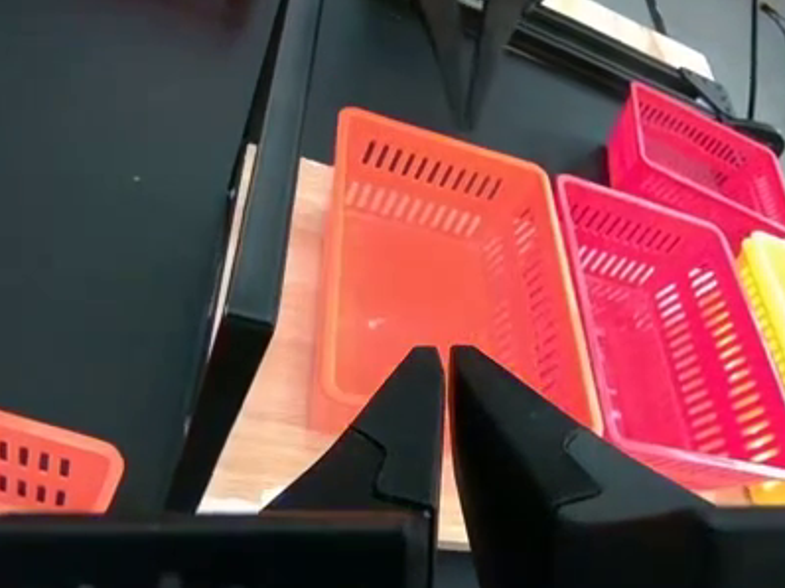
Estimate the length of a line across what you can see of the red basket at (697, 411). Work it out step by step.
Physical size ≈ 16.1 cm
Opposite edges: (618, 192), (722, 488)
Size in the image = sqrt((722 - 618)^2 + (488 - 192)^2) = 314 px
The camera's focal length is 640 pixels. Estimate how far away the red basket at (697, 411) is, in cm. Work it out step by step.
Depth = focal length * physical size / size in the image = 640 * 16.1 / 314 = 32.8 cm
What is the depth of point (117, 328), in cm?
30.7
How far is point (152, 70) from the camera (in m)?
0.423
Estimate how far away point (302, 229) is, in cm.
33.1
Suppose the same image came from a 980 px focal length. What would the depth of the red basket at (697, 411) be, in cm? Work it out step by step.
Depth = focal length * physical size / size in the image = 980 * 16.1 / 314 = 50.2 cm
